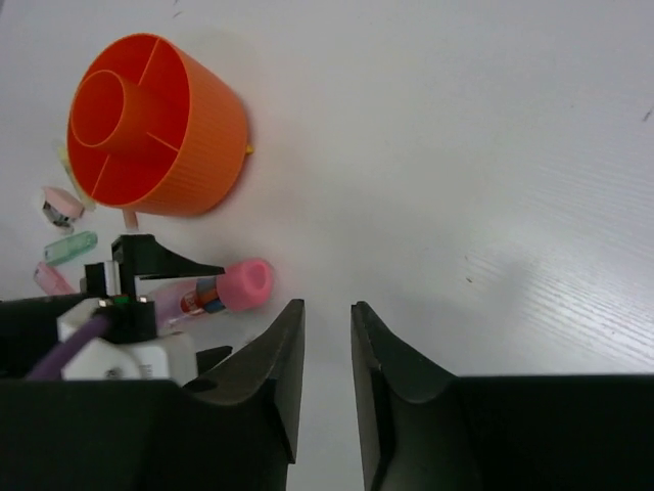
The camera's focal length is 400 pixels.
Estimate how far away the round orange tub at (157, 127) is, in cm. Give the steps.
Actual size ≈ 14.2 cm
Opposite edges: (106, 205), (202, 67)
Size in pixels = √((202 - 106)² + (205 - 67)²) = 168 px
Depth = focal length · actual size / size in pixels = 400 · 14.2 / 168 = 33.8 cm
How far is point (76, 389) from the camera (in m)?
0.03
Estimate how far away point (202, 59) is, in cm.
43.1
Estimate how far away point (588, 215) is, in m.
0.28
